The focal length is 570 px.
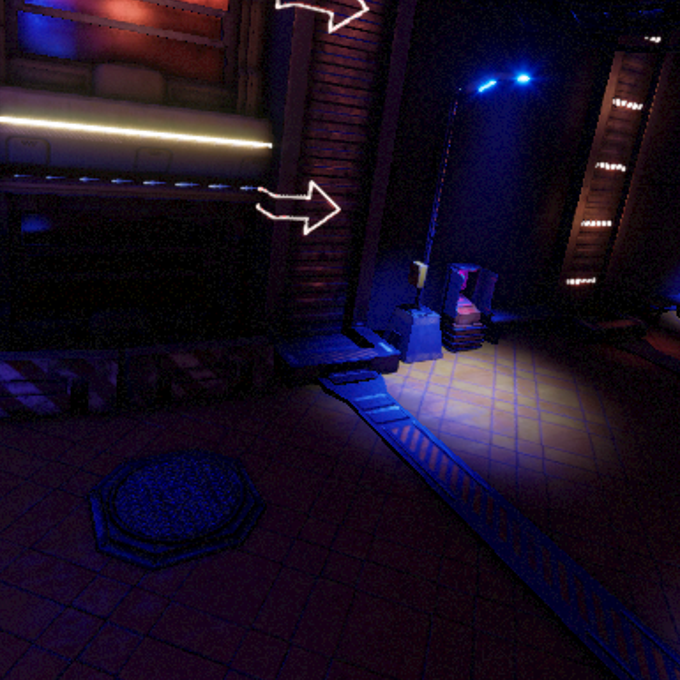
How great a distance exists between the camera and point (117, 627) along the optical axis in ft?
19.8

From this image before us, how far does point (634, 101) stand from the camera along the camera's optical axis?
14499 mm

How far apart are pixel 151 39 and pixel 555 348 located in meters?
11.6

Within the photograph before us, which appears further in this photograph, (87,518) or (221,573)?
(87,518)

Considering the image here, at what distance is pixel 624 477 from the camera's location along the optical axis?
9.50 metres

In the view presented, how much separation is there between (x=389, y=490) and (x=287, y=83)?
279 inches

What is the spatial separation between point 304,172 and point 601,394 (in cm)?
789

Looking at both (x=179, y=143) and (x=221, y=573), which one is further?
(x=179, y=143)

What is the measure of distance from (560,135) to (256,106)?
8145 mm

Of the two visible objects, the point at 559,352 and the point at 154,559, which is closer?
the point at 154,559

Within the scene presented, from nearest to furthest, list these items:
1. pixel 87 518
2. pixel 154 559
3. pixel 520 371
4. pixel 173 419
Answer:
pixel 154 559 < pixel 87 518 < pixel 173 419 < pixel 520 371

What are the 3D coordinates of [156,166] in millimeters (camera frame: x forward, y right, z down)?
(9872, -3259, -3139)

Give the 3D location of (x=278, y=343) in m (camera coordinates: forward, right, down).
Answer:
(11.46, -1.21, -0.01)

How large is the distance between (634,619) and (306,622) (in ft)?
12.3

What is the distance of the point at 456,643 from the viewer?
634cm

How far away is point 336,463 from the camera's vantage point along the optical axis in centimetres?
887

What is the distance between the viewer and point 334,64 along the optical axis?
402 inches

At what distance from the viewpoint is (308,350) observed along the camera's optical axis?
39.1ft

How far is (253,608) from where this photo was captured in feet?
21.1

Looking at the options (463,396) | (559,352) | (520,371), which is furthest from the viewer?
(559,352)

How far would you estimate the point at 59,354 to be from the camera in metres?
9.01

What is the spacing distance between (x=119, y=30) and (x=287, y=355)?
664cm

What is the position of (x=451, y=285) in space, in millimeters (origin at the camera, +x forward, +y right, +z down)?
(12836, 2583, -1331)
